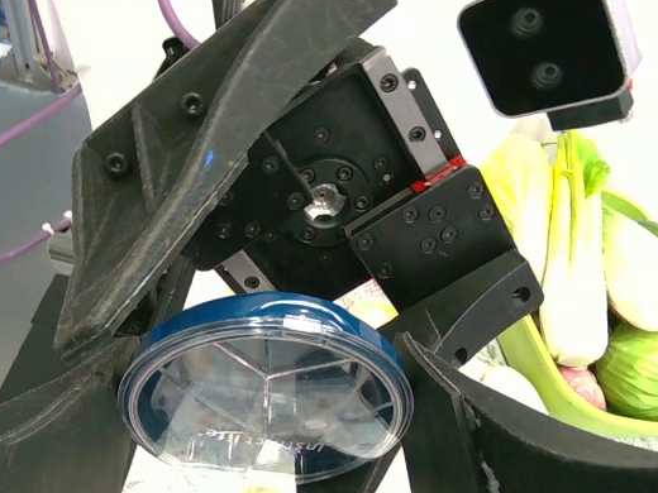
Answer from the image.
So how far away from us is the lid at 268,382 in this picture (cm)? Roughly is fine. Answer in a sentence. From where the picture was taken, the lid at 268,382 is about 12 centimeters away.
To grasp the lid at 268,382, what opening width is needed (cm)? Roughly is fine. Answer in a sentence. The estimated width of the lid at 268,382 is 7 centimeters.
